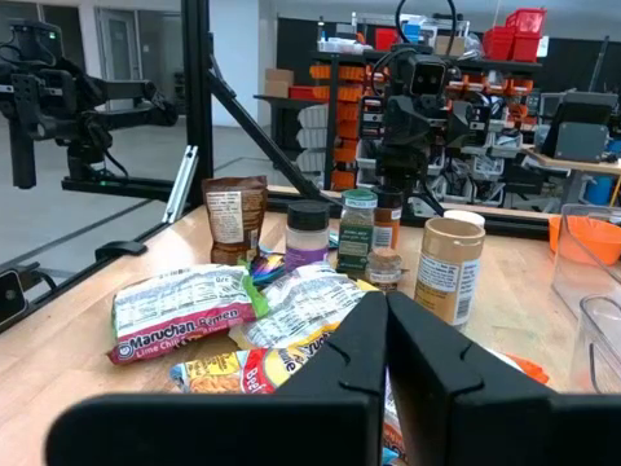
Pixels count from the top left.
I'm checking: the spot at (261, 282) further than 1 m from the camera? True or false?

false

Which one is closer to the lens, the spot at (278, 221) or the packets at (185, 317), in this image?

the packets at (185, 317)

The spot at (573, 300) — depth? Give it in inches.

18.8 in

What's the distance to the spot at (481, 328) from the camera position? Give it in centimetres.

42.9 cm

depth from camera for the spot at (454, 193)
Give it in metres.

2.261 m

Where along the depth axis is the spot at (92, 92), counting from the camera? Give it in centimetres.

74.4 cm

